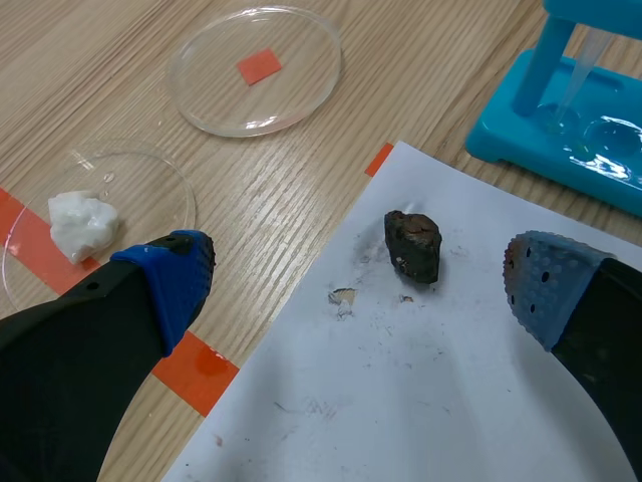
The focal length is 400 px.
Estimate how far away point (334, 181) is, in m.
0.17
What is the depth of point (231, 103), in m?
0.20
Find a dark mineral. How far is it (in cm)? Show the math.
Pixel: (412, 244)
Edges: (408, 278), (414, 214)
Span in pixels = sqrt((414 - 408)**2 + (278 - 214)**2) = 64 px
Real span ~ 2.3 cm
Depth = focal length * real span / span in pixels = 400 * 2.3 / 64 = 14.4 cm
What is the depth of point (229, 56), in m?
0.21
